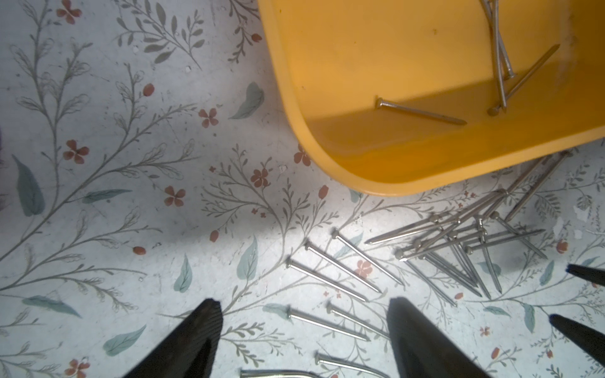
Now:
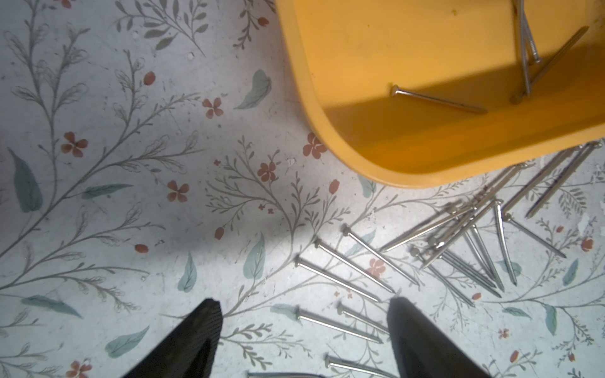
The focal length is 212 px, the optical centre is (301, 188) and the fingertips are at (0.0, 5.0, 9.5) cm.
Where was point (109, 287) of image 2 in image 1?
[108, 287]
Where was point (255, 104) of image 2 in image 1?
[248, 114]
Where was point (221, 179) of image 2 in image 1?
[216, 184]
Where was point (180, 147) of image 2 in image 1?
[177, 154]
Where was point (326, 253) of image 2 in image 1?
[316, 255]
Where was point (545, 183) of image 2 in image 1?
[522, 189]
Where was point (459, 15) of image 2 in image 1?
[439, 34]
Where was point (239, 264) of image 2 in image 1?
[233, 266]
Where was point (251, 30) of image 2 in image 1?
[245, 46]
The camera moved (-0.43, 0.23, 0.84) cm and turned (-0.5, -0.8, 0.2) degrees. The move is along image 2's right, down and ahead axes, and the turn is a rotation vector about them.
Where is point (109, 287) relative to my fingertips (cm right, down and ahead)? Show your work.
Same point in image 1: (108, 287)
Lens distortion: small
Corrected for the turn = (108, 287) rotated by (0.5, 0.8, -0.2) degrees = (114, 284)
Shift in x = 114 − 109 = 5 px, too small to triangulate
Estimated depth ≈ 13.7 cm
Right of the camera ≈ -12.5 cm
Down from the camera ≈ 6.0 cm
From the fingertips = (right, down, depth) − fingertips = (-12.5, 6.0, 13.7) − (0.0, 5.0, 9.5) = (-12.5, 1.0, 4.2) cm
Between the fingers? no
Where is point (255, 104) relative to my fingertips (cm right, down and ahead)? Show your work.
Same point in image 1: (248, 114)
Lens distortion: small
Corrected for the turn = (248, 114) rotated by (0.5, 0.8, -0.2) degrees = (251, 112)
Shift in y = 112 − 104 = 8 px, too small to triangulate
Estimated depth ≈ 13.4 cm
Right of the camera ≈ -2.9 cm
Down from the camera ≈ -5.0 cm
From the fingertips = (right, down, depth) − fingertips = (-2.9, -5.0, 13.4) − (0.0, 5.0, 9.5) = (-2.9, -10.0, 3.9) cm
Between the fingers? no
